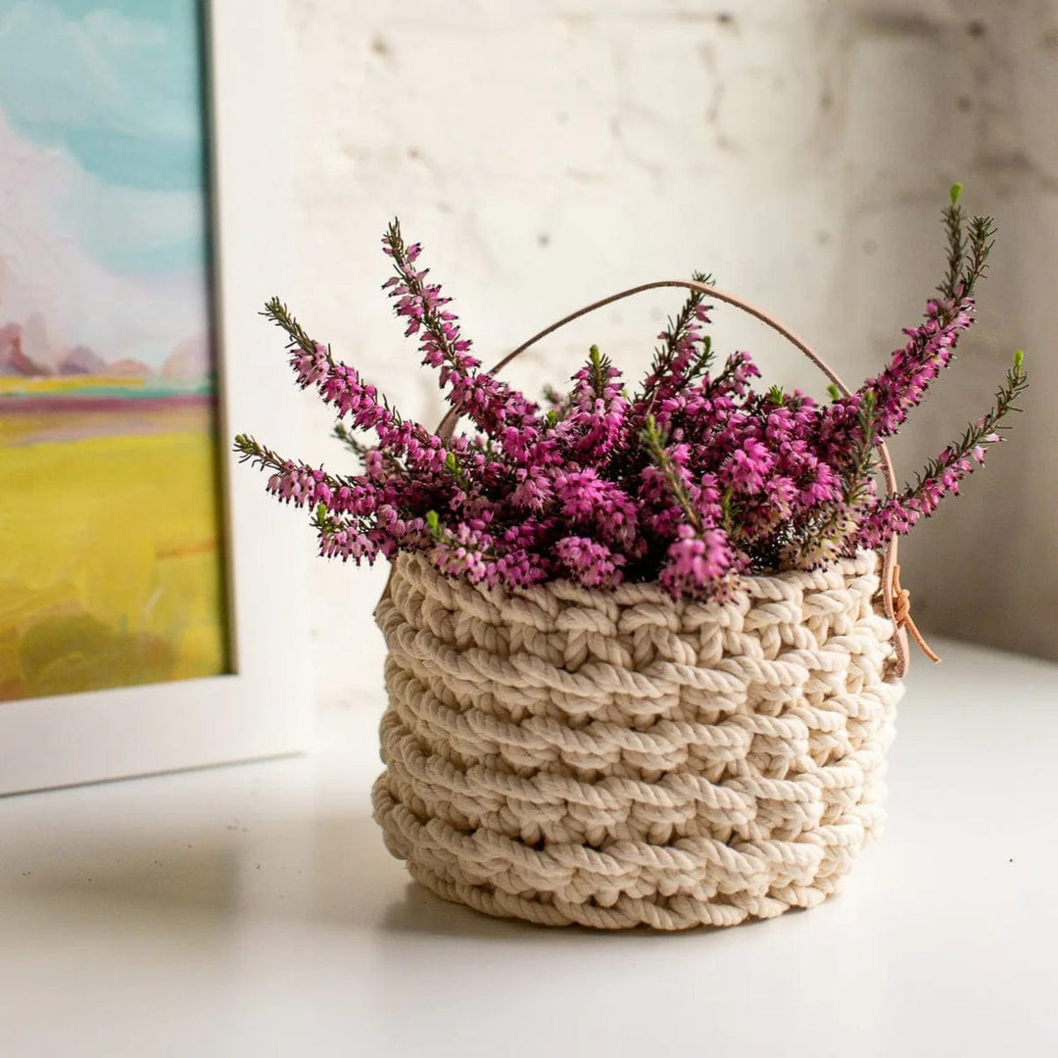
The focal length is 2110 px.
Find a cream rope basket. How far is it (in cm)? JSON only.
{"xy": [638, 736], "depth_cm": 63.5}
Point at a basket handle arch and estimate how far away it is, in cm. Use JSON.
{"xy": [889, 551], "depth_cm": 68.6}
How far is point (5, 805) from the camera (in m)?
0.805
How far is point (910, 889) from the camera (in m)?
0.706
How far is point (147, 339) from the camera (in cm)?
82.5
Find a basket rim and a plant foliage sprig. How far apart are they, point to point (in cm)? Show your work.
Basket rim: at (657, 592), depth ≈ 63.6 cm
Plant foliage sprig: at (627, 449), depth ≈ 67.4 cm
Offset in the image plane ≈ 4.5 cm
Depth offset = 67.4 − 63.6 = 3.8 cm
Distance = √(offset in the image plane² + depth offset²) = √(4.5² + 3.8²) = 5.9 cm
